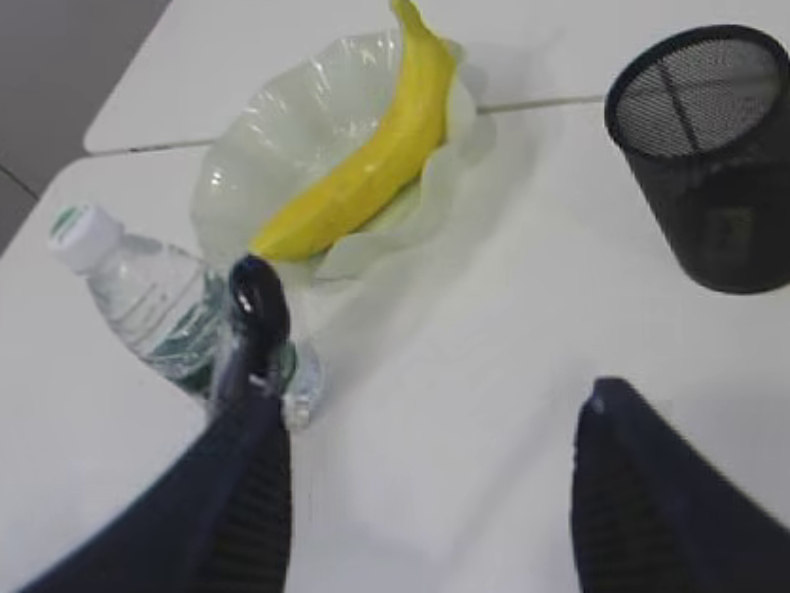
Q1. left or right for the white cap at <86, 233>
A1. left

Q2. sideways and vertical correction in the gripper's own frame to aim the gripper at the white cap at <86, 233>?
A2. left 6.2 in, then down 4.8 in

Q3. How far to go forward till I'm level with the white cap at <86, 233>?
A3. approximately 12.3 in

